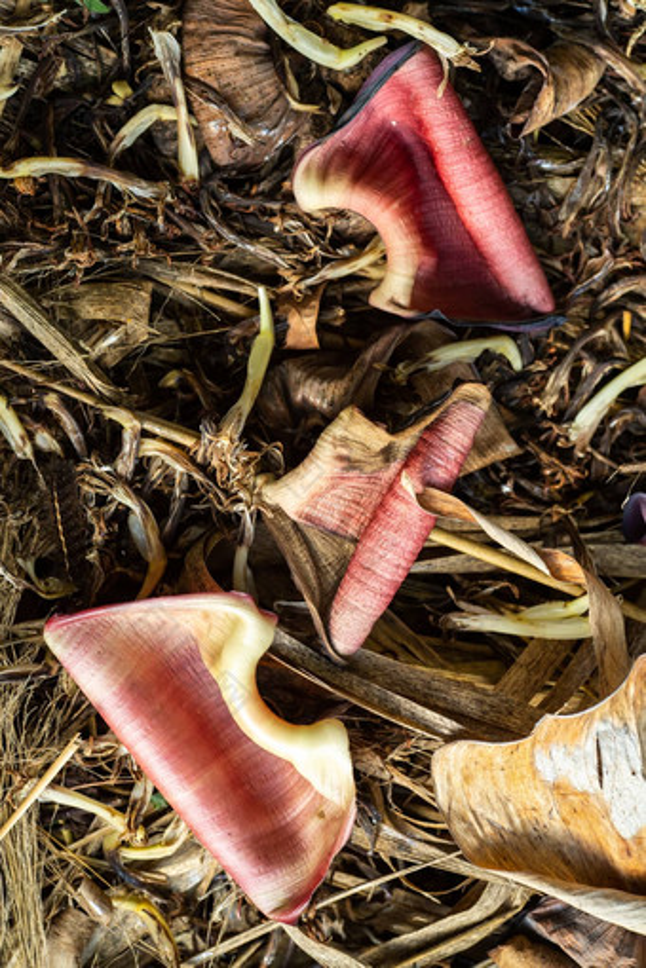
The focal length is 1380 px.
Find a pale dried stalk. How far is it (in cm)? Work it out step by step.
Location: (500, 560)
Edges: (430, 534), (582, 591)
Span in the image = sqrt((582 - 430)^2 + (591 - 534)^2) = 162 px
Real span: about 7.6 cm
Distance = focal length * real span / span in the image = 1380 * 7.6 / 162 = 64.7 cm
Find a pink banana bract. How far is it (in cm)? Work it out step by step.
Location: (426, 198)
Edges: (360, 92), (502, 317)
Span in the image = sqrt((502 - 360)^2 + (317 - 92)^2) = 266 px
Real span: about 12.0 cm
Distance = focal length * real span / span in the image = 1380 * 12.0 / 266 = 62.3 cm
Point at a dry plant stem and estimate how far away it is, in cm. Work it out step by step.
Location: (320, 908)
Edges: (183, 963), (430, 860)
Span in the image = sqrt((430 - 183)^2 + (963 - 860)^2) = 268 px
Real span: about 13.6 cm
Distance = focal length * real span / span in the image = 1380 * 13.6 / 268 = 70.0 cm
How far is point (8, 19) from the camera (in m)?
0.602
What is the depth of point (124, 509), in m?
0.657
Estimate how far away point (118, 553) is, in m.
0.661
